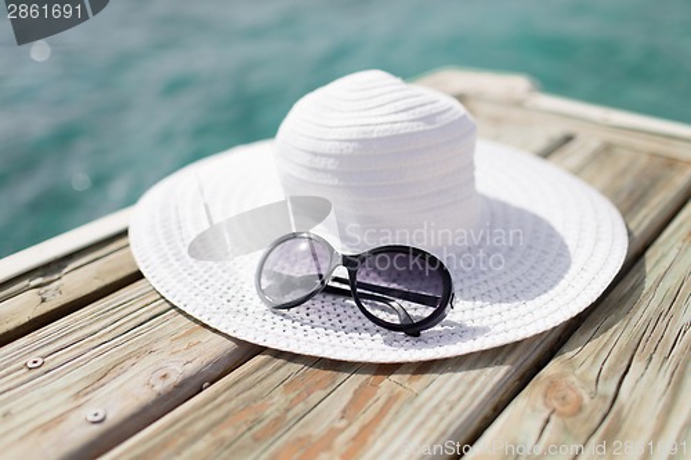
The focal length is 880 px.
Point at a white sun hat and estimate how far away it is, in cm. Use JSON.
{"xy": [371, 203], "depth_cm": 66.2}
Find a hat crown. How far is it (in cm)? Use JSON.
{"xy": [382, 159], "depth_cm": 65.1}
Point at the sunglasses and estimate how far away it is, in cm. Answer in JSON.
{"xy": [366, 282], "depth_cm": 65.3}
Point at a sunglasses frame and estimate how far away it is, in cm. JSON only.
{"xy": [351, 281], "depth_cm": 64.0}
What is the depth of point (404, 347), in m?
0.612
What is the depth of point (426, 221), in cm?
67.6
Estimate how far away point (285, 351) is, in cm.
62.3
